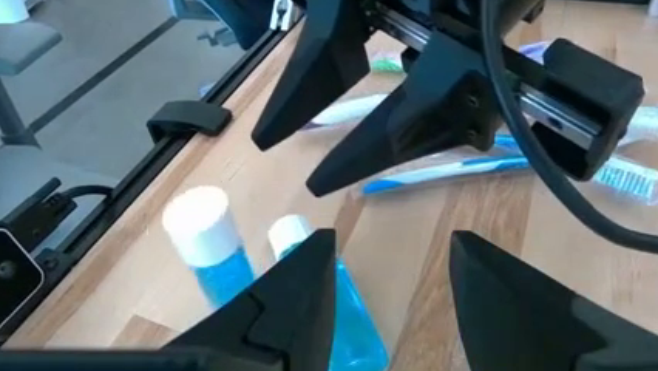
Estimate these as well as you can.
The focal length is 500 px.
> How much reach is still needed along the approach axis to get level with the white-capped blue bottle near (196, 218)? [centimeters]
6.5 cm.
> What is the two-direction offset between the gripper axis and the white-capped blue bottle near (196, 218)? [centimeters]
Left by 6.4 cm and down by 2.6 cm.
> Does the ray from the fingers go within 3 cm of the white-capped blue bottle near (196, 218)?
no
